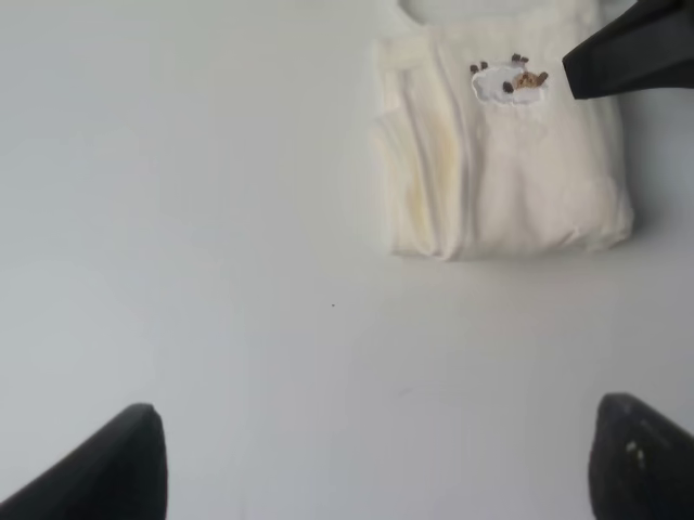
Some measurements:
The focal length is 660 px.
So how far away from us is point (594, 309) in this picture?
Answer: about 37.4 cm
Checking: how far is point (386, 386) from my camera right now?
Answer: about 37.3 cm
How far from point (500, 361) is point (87, 282)?
Answer: about 24.4 cm
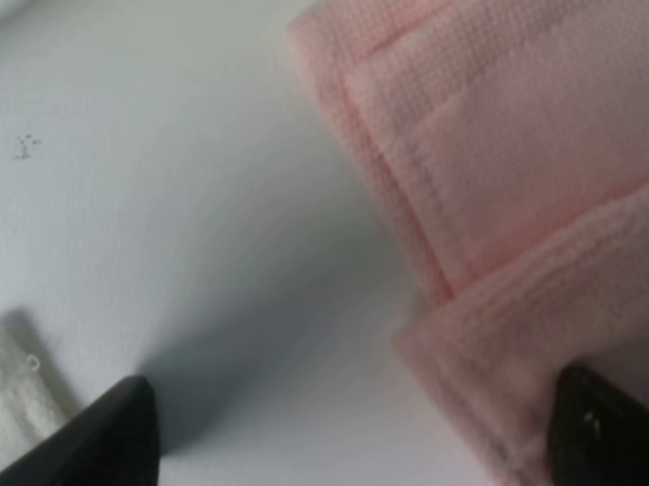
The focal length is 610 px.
So how far away from us is point (54, 191) in this picture?
Answer: about 11.0 cm
Checking: how far is point (462, 444) from my camera right now?
Answer: about 12.9 cm
How far from point (441, 251) is point (191, 365)?
Answer: about 5.2 cm
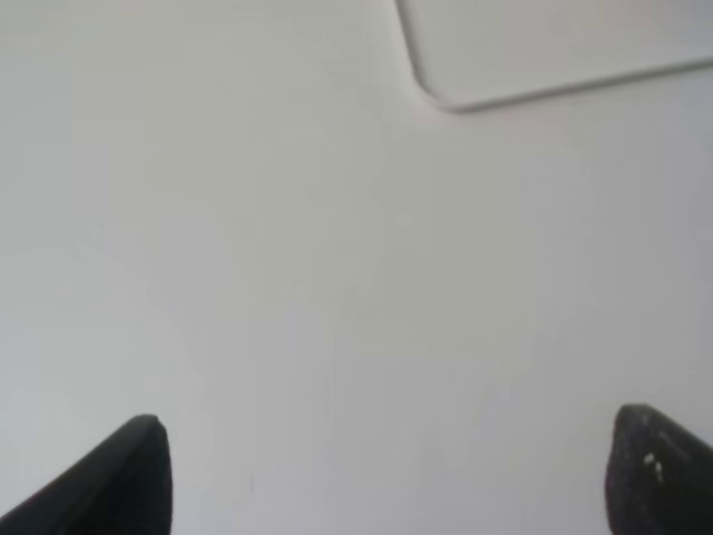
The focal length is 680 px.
So how far away from us is point (306, 479) in this picture?
Answer: about 41.6 cm
Checking: how far is point (468, 329) from my camera right now?
Answer: about 44.7 cm
How far from point (374, 359) is point (468, 329)?
Answer: about 6.5 cm
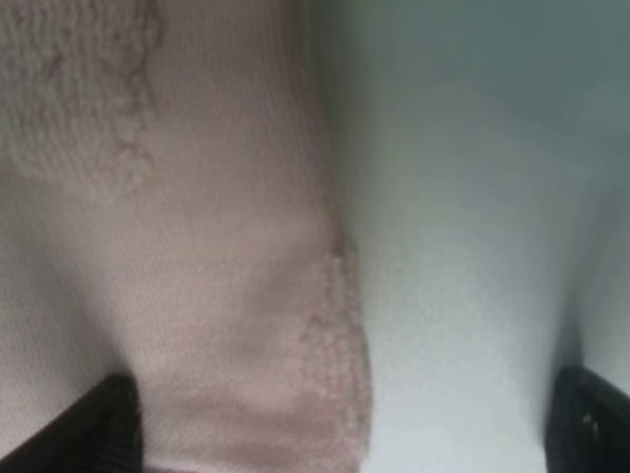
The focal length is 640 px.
So how far away from us is point (508, 112) in this picture?
Answer: about 9.9 cm
Checking: how far is point (74, 109) from my camera right now?
Answer: about 9.9 cm
How far from point (74, 109) is point (464, 90)?
Answer: about 6.0 cm
